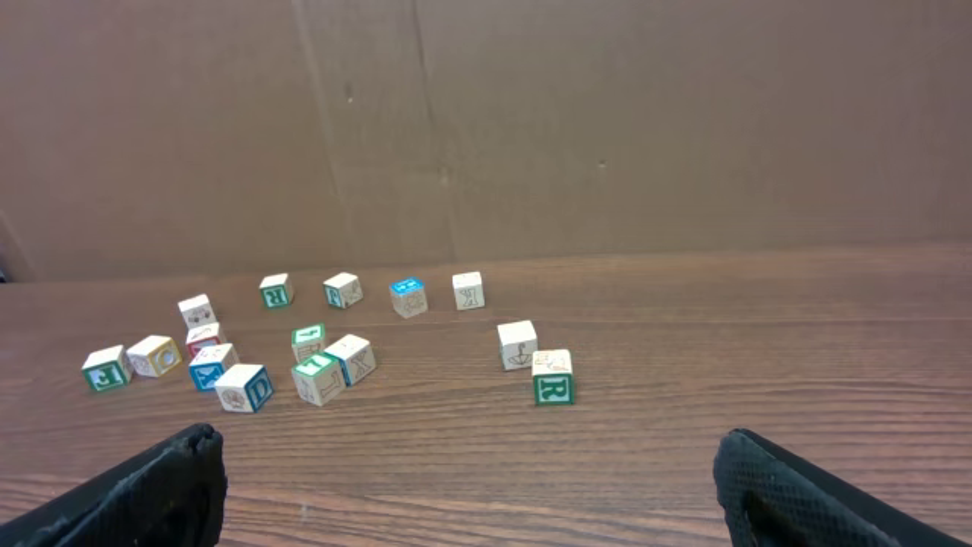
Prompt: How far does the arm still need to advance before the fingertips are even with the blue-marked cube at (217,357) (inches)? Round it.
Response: Approximately 12 inches.

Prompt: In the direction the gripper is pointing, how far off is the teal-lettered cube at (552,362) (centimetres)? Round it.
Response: Close to 24 centimetres.

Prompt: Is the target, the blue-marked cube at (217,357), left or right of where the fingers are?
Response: Left, judging by the image.

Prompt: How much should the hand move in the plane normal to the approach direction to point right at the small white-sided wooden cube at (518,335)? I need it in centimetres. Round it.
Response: It's 3 centimetres right and 15 centimetres down in the gripper's frame.

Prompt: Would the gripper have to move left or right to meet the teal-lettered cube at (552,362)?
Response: Right.

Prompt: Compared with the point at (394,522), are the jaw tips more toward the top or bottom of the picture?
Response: The jaw tips are closer to the top edge than the point at (394,522).

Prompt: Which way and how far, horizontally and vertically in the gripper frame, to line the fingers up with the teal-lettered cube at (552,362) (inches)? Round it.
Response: The alignment correction needed for the teal-lettered cube at (552,362) in the gripper frame is 2 inches right and 6 inches down.

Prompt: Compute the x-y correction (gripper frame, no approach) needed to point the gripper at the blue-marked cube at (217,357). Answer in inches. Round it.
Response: The alignment correction needed for the blue-marked cube at (217,357) in the gripper's frame is 10 inches left and 7 inches down.

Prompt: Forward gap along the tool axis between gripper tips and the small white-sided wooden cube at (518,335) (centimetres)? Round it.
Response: 29 centimetres along the approach axis.

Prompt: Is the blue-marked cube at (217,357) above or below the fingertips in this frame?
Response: The blue-marked cube at (217,357) appears above the fingertips in the frame.

